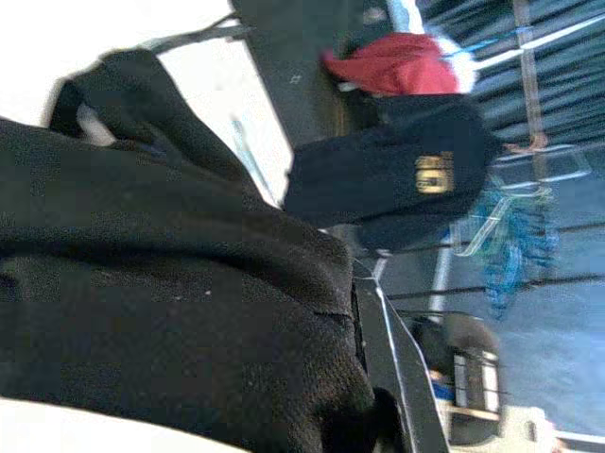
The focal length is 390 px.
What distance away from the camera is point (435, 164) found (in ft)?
3.381

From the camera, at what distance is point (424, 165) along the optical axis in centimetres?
103.8

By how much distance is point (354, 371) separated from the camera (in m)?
0.063

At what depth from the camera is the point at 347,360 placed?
63mm

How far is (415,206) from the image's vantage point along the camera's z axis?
1.035 metres

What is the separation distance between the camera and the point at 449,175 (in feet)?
3.326
